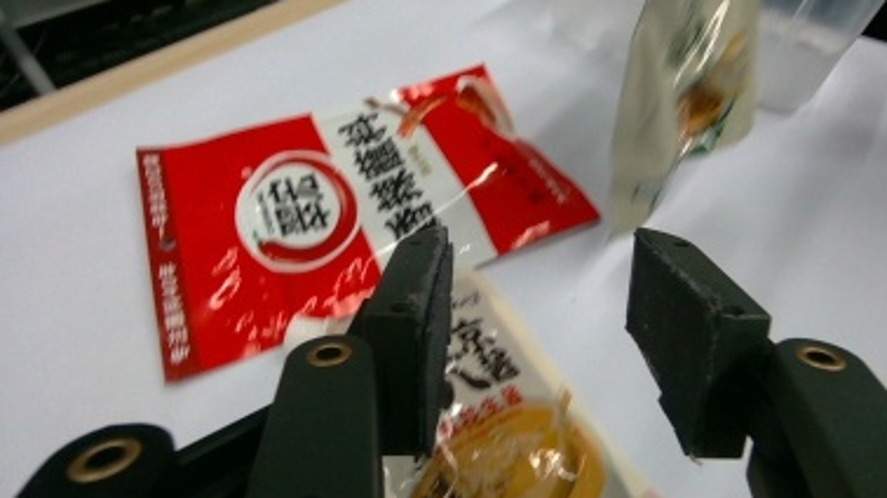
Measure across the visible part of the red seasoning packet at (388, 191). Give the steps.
True size ≈ 21.4 cm
Edges: (151, 266), (529, 148)
Size in the image = √((529 - 151)² + (266 - 148)²) = 396 px
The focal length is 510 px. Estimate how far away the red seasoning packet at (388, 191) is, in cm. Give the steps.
Distance = focal length × true size / size in the image = 510 × 21.4 / 396 = 27.6 cm
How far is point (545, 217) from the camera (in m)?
0.280
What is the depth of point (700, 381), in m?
0.075
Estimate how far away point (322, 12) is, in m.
0.451
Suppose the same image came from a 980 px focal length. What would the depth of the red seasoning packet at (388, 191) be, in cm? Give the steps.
Distance = focal length × true size / size in the image = 980 × 21.4 / 396 = 53.0 cm
